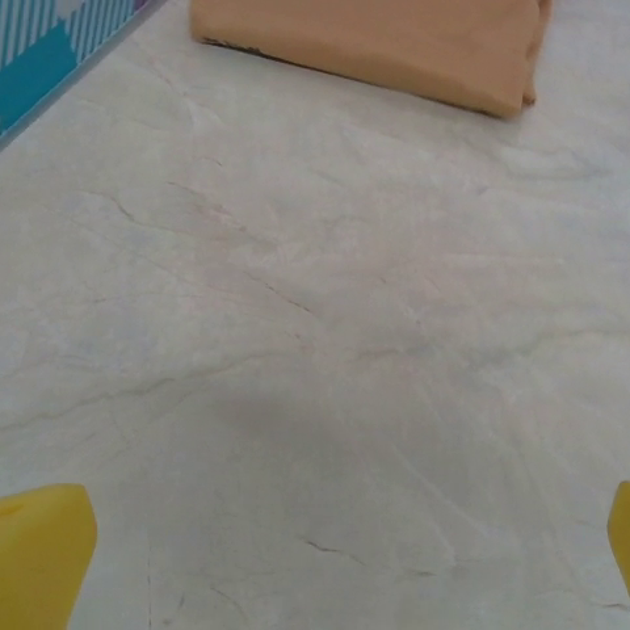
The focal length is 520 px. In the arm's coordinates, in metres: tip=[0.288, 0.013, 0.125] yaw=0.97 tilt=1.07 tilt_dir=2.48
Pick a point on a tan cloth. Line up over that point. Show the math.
Tan cloth: pixel (466, 53)
Spot straight below the gripper: (317, 589)
Error right in the image ≈ 0.084 m
Error up in the image ≈ 0.296 m
Image right, in the arm's axes = (cos(yaw), sin(yaw)) = (cos(0.97), sin(0.97)) = (0.565, 0.825)
Image up, in the arm's axes = (-sin(yaw), cos(yaw)) = (-0.825, 0.565)
Move = error right * image right + error up * image up = 0.084 * (0.565, 0.825) + 0.296 * (-0.825, 0.565) = (-0.197, 0.237) m
Target = tip + move = (0.288, 0.013) + (-0.197, 0.237) = (0.091, 0.250) m
Distance to move = sqrt((-0.197)^2 + 0.237^2) = 0.308 m
Lined up already (within 0.02 m)? 0.308 >= 0.02, so no
